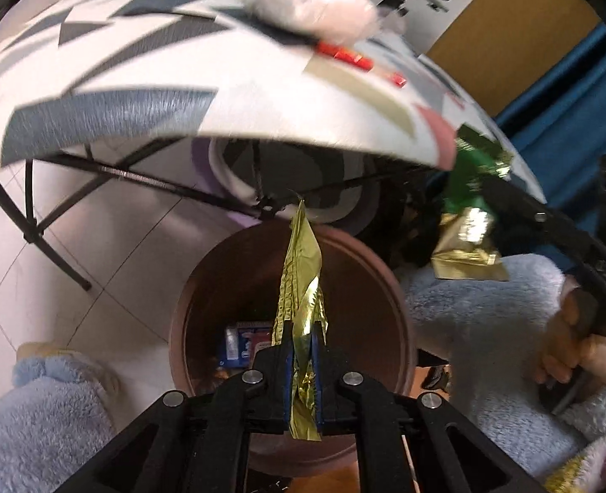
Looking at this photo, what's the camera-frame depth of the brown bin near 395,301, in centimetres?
28.6 centimetres.
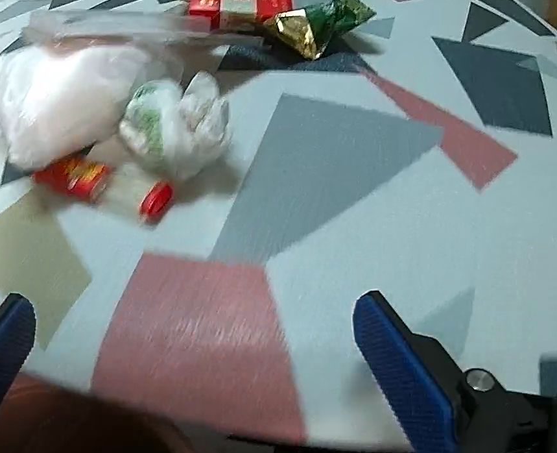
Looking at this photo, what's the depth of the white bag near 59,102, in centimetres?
16.8 centimetres.
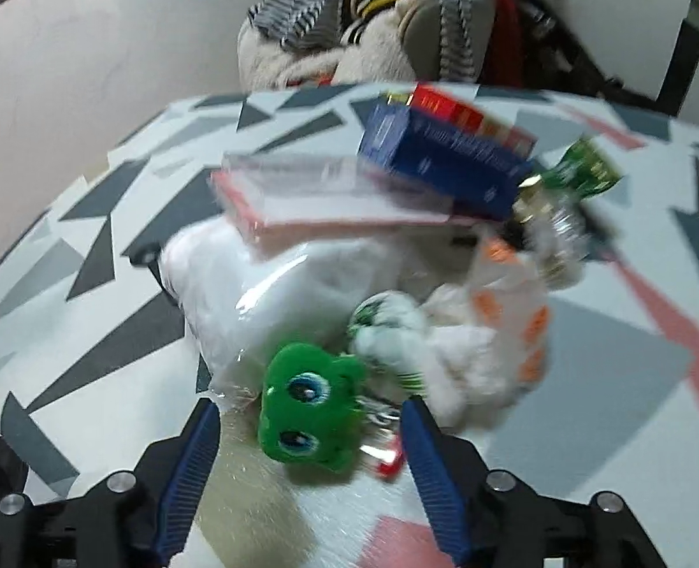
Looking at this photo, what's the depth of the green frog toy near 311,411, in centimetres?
13.4 centimetres.
